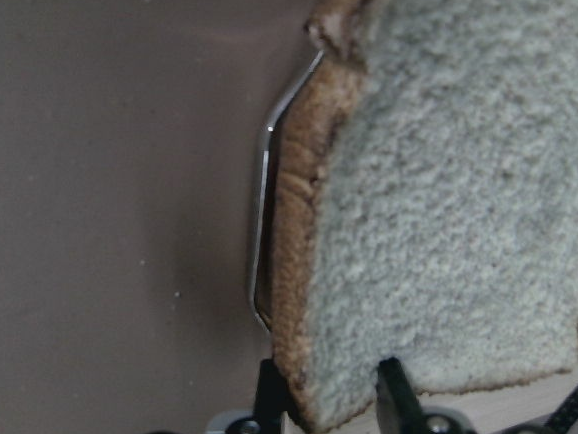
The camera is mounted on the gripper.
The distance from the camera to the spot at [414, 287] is 12.7 cm.
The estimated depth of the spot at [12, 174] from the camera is 10.5 cm.
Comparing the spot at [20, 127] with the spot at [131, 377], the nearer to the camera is the spot at [20, 127].
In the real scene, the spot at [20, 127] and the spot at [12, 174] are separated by 1.1 cm, point to point.
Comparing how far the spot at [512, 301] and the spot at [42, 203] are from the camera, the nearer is the spot at [42, 203].
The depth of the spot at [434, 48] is 9.8 cm.
